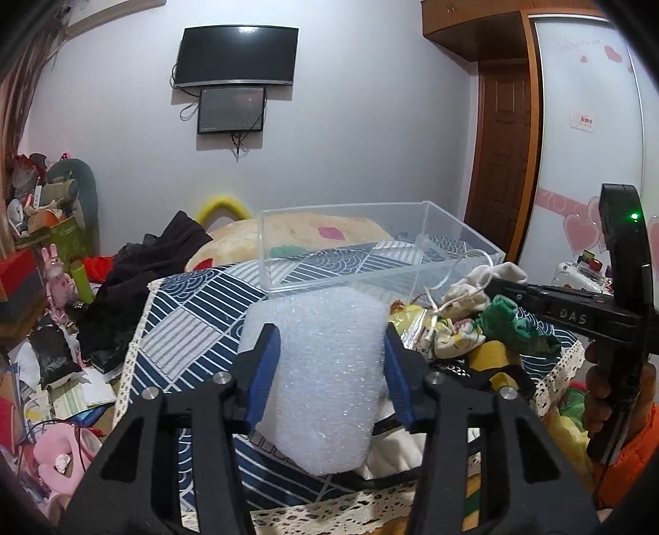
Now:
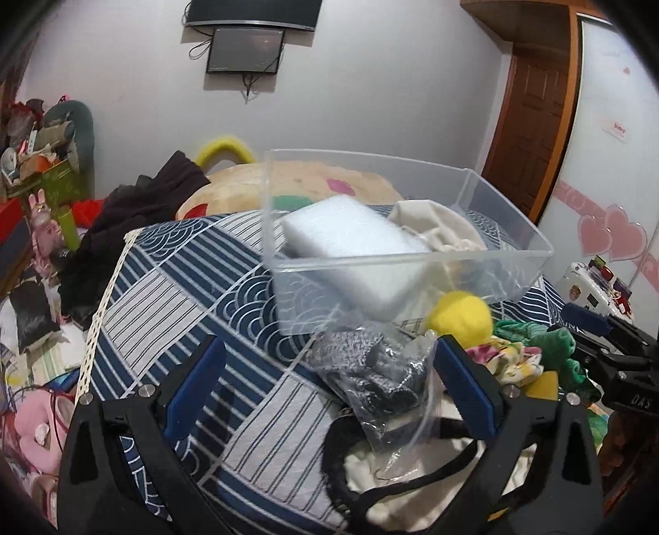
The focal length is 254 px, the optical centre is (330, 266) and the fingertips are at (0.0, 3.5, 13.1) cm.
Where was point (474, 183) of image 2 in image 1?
[433, 212]
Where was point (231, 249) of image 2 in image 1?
[239, 289]
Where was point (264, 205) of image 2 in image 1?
[260, 255]
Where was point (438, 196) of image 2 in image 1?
[409, 228]
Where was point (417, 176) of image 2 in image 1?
[391, 215]
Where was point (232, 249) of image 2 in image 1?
[239, 289]
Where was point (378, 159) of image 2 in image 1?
[357, 207]
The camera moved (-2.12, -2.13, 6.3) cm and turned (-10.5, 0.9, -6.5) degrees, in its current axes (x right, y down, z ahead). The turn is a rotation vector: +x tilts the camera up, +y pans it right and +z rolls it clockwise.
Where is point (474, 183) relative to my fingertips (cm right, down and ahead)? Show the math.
In image 1: (433, 212)
Lens distortion: too large to triangulate
Depth by eye: about 26.8 cm
Right of the camera: about 18.1 cm
Down from the camera: about -10.4 cm
Offset = (right, down, depth) - fingertips = (18.1, -10.4, 26.8) - (0.0, 3.5, 13.1) = (18.1, -13.9, 13.7) cm
Between the fingers? no
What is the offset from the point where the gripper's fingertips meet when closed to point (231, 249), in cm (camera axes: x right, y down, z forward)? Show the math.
In image 1: (239, 289)
Lens distortion: too large to triangulate
Depth by eye: about 21.2 cm
Right of the camera: about -8.7 cm
Down from the camera: about -1.5 cm
Offset = (right, down, depth) - fingertips = (-8.7, -1.5, 21.2) - (0.0, 3.5, 13.1) = (-8.7, -5.0, 8.1) cm
Between the fingers? no
